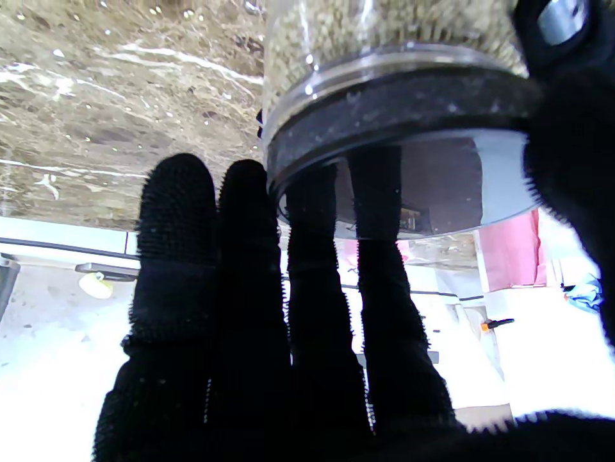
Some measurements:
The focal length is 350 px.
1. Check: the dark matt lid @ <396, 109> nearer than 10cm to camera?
yes
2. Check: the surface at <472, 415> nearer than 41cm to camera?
no
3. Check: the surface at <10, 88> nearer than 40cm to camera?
yes
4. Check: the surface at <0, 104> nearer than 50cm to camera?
yes
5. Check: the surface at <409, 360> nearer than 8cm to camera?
no
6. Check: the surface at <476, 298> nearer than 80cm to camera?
no
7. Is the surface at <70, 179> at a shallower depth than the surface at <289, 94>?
no
